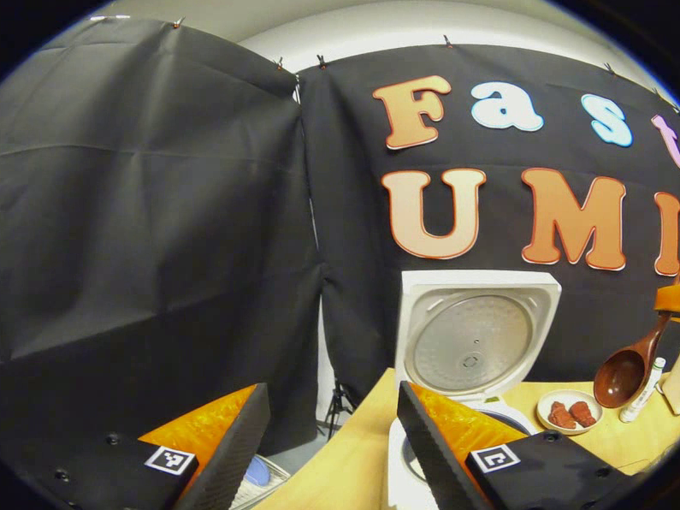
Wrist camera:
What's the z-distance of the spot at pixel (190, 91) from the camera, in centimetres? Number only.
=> 51.4
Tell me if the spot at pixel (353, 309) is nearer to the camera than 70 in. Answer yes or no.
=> yes
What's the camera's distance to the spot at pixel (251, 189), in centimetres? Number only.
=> 73.7
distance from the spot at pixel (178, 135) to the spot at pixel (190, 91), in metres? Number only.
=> 0.170
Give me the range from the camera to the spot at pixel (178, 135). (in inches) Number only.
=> 19.8
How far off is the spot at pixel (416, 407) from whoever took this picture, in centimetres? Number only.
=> 10.8
